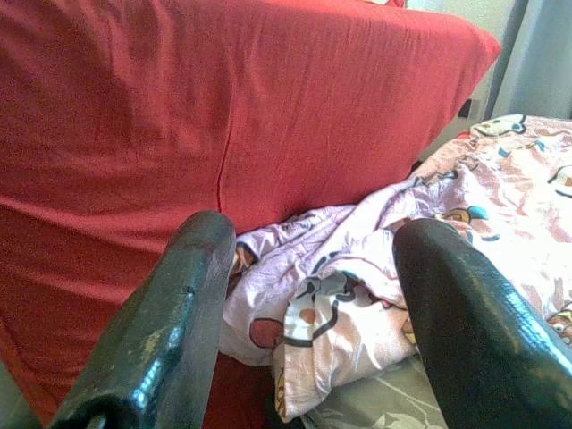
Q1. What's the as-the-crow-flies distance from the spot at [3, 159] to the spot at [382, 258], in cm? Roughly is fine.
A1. 52 cm or so.

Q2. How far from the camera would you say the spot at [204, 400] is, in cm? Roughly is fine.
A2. Its depth is about 7 cm.

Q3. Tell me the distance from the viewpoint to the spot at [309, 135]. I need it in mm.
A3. Roughly 537 mm.

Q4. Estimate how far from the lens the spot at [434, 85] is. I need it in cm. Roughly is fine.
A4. Its depth is about 69 cm.

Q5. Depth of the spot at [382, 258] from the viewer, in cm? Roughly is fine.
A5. The camera is 62 cm from the spot at [382, 258].

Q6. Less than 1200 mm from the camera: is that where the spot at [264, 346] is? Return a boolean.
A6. true

